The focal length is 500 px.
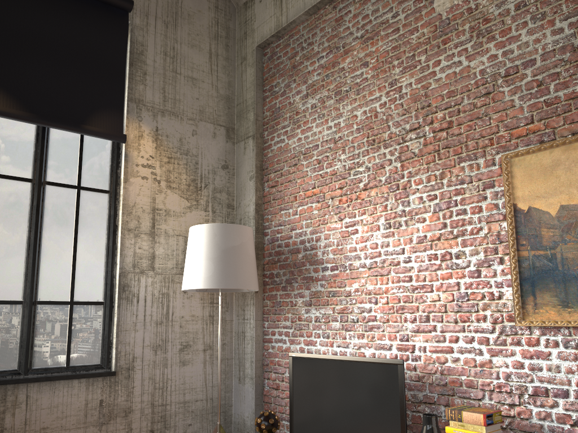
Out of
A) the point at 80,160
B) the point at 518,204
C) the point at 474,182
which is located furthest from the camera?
the point at 80,160

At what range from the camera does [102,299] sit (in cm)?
454

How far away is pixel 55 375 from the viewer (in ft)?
13.4

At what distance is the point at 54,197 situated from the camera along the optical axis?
4394 millimetres

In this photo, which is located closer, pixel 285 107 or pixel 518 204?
pixel 518 204

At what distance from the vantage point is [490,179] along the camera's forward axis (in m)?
3.28

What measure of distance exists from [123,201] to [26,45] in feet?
5.05

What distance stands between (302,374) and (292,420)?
0.38 m

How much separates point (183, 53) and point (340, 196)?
2431 mm

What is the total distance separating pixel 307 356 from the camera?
3.96m

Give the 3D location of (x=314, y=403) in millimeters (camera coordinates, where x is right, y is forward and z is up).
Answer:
(194, 3862, -1320)

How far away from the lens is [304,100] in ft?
16.0

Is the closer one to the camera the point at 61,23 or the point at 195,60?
the point at 61,23

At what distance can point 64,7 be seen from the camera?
4.52 meters

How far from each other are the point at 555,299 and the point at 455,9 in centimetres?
216

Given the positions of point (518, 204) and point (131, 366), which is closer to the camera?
point (518, 204)

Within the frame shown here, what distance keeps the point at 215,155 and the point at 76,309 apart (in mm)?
2114

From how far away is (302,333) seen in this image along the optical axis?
4.56 meters

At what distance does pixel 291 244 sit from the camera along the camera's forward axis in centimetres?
481

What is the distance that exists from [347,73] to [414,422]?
9.61 ft

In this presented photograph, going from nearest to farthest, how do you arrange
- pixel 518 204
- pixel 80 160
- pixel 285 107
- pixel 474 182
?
pixel 518 204, pixel 474 182, pixel 80 160, pixel 285 107

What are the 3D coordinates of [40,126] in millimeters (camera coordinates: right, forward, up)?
(-2170, 4377, 929)

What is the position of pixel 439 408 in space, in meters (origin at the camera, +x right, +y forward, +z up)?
(1.03, 3.40, -1.20)
